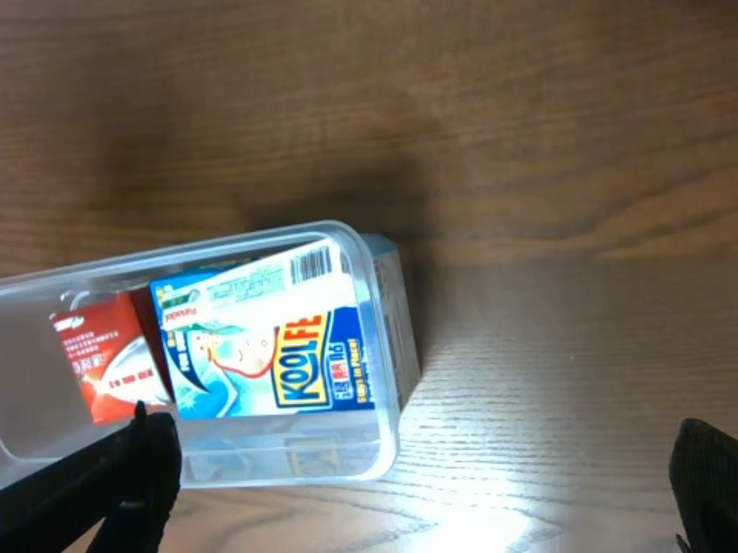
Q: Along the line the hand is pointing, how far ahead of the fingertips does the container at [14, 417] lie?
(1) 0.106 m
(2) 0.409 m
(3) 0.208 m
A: (3)
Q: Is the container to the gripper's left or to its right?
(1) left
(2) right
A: (1)
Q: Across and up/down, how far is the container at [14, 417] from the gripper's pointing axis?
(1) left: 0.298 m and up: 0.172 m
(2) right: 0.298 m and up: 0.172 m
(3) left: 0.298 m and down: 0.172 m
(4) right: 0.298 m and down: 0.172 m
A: (3)
